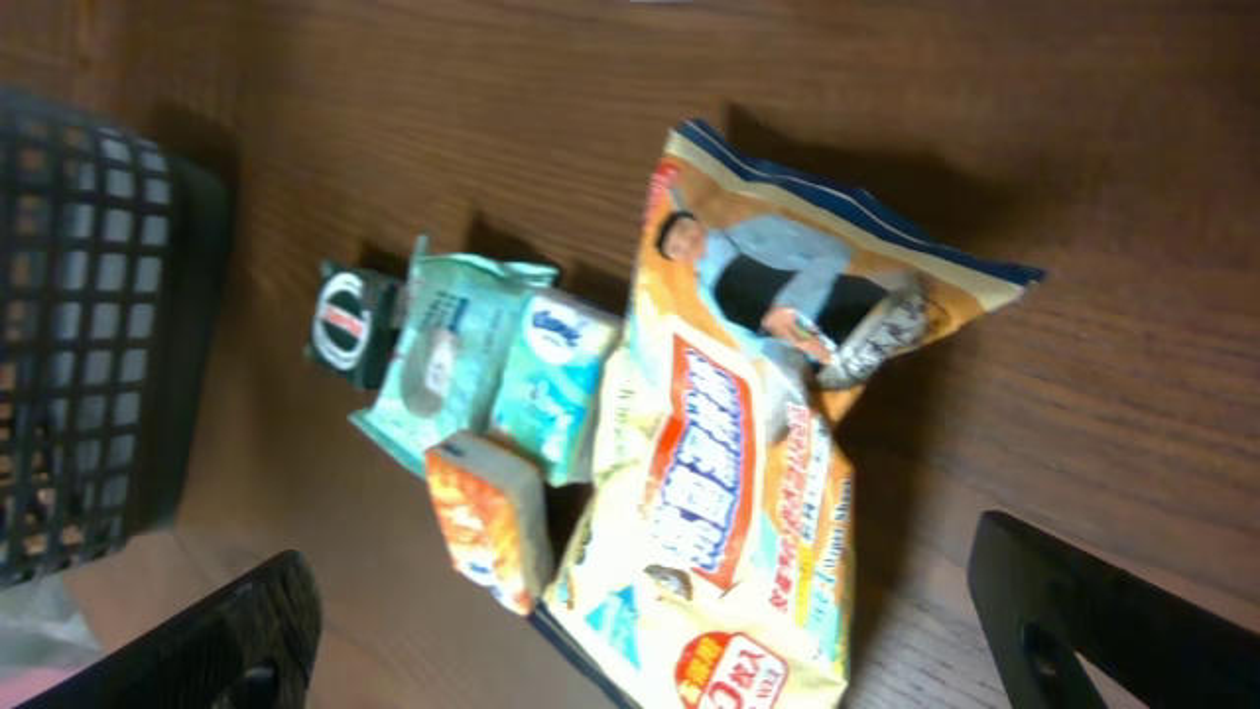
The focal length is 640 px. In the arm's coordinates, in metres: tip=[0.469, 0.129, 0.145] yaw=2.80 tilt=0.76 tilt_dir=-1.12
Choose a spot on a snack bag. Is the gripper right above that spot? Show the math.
Snack bag: at (469, 292)
Spot straight below the gripper: (823, 502)
Gap right in the image ≈ -0.172 m
Gap up in the image ≈ 0.078 m
Image right, in the arm's axes = (cos(yaw), sin(yaw)) = (cos(2.80), sin(2.80)) = (-0.942, 0.335)
Image up, in the arm's axes = (-sin(yaw), cos(yaw)) = (-0.335, -0.942)
Move = gap right · image right + gap up · image up = -0.172 · (-0.942, 0.335) + 0.078 · (-0.335, -0.942) = (0.136, -0.131) m
Target = tip + move = (0.469, 0.129) + (0.136, -0.131) = (0.605, -0.002) m
Distance to move = √(0.136² + (-0.131)²) = 0.189 m
Lined up (within 0.02 m)? 0.189 ≥ 0.02, so no
